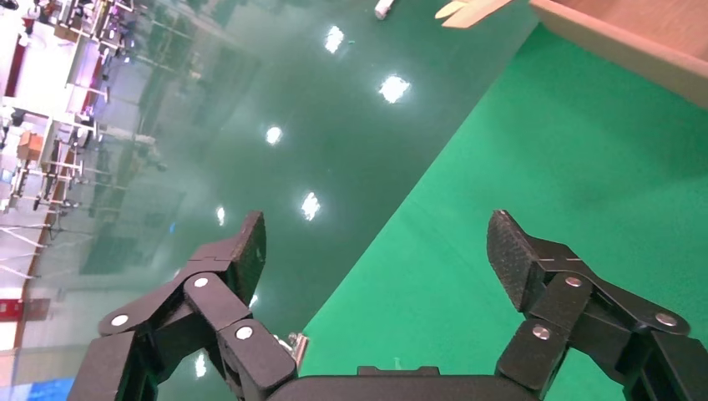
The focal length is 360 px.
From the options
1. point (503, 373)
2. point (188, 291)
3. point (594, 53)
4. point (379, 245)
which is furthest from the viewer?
point (379, 245)

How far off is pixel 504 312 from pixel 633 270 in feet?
0.315

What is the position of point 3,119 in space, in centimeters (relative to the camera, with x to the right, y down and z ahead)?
(-307.8, -75.2, 316.4)

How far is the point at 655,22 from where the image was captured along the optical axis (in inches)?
10.79

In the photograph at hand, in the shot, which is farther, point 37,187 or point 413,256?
point 37,187

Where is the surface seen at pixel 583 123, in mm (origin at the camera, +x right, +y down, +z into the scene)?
(178, -64, 282)

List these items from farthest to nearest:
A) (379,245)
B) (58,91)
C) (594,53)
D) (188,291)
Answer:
(58,91)
(379,245)
(594,53)
(188,291)

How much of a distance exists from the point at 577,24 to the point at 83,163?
4.566 meters

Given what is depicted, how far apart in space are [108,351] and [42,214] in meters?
4.771

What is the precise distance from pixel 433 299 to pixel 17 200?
4591 millimetres

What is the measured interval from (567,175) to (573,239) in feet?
0.164

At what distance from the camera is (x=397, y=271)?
1.240 ft

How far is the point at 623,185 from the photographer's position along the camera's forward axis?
0.257m

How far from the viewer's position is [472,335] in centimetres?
31.4

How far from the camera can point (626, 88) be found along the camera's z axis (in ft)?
0.872

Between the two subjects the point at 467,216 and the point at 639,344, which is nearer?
the point at 639,344

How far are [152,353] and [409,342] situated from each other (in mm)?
295

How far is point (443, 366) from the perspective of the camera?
12.90 inches

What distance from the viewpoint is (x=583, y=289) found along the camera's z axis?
0.341ft

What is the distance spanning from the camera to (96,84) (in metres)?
3.608

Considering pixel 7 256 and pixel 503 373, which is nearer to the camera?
pixel 503 373

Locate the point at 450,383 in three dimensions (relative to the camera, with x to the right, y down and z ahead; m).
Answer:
(0.019, 0.036, 0.073)

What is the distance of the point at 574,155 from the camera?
0.282m
